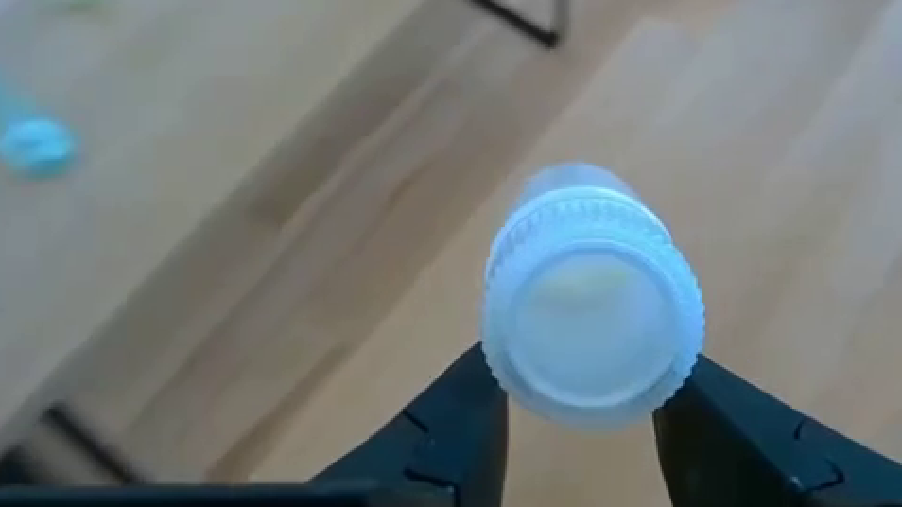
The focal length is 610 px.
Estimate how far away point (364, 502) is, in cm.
4.4
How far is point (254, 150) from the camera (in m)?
0.250
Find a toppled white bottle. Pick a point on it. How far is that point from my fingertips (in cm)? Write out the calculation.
Where the fingertips would meet: at (582, 377), depth ≈ 11.0 cm
Toppled white bottle: at (592, 309), depth ≈ 7.9 cm
Forward = object depth − fingertip depth = 7.9 − 11.0 = -3.1 cm
Right of the fingertips ≈ -0.1 cm
Down from the fingertips ≈ -1.4 cm
Total distance = √(forward² + right² + down²) = √((-3.1)² + (-0.1)² + (-1.4)²) = 3.4 cm
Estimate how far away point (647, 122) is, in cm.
42.3
